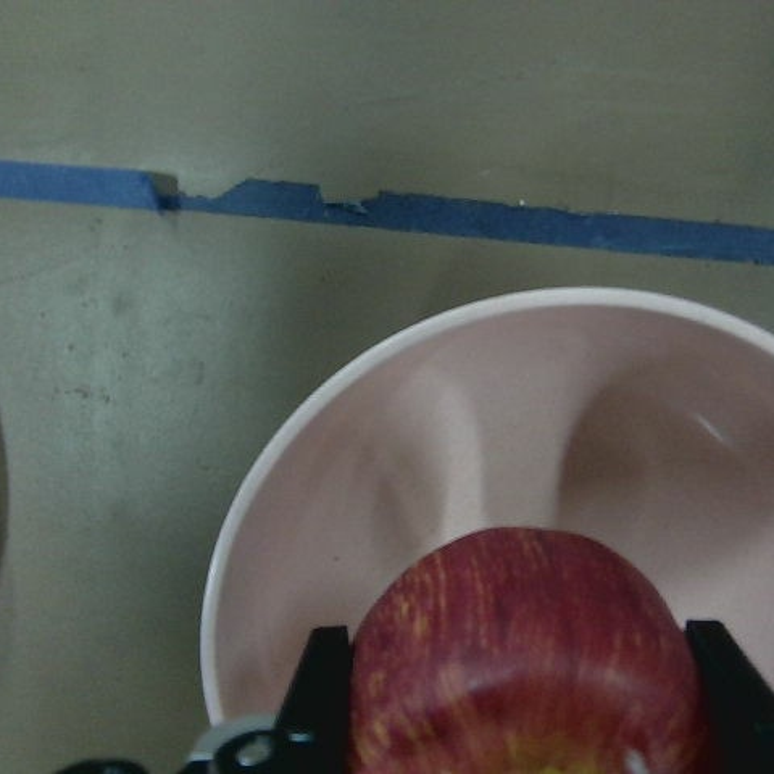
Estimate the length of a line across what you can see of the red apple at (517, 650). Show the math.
Real span ~ 5.9 cm
Endpoints: (355, 650), (689, 650)
Apparent span = 689 - 355 = 334 px
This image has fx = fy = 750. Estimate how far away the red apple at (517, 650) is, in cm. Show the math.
Depth = focal length * real span / apparent span = 750 * 5.9 / 334 = 13.2 cm
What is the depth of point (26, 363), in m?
0.210
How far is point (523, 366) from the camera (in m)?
0.209
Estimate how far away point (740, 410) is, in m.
0.189
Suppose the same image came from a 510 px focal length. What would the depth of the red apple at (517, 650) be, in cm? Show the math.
Depth = focal length * real span / apparent span = 510 * 5.9 / 334 = 9.0 cm
